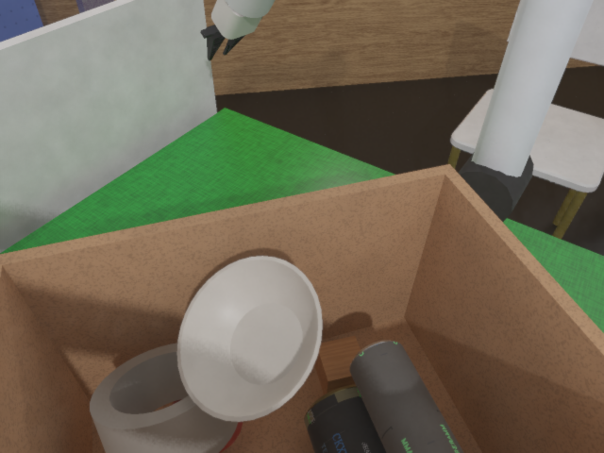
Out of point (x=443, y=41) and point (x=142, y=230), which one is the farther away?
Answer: Point (x=443, y=41).
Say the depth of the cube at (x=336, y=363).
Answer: 47.6 cm.
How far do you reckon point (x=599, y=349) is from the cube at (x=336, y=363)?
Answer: 24.4 cm.
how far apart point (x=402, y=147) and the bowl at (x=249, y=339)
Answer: 200.5 cm.
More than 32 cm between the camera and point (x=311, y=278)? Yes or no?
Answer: Yes.
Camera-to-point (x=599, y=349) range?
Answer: 29.4 cm.
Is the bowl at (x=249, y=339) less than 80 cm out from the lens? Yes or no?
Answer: Yes.
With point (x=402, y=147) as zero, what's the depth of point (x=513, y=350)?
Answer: -187.0 cm.
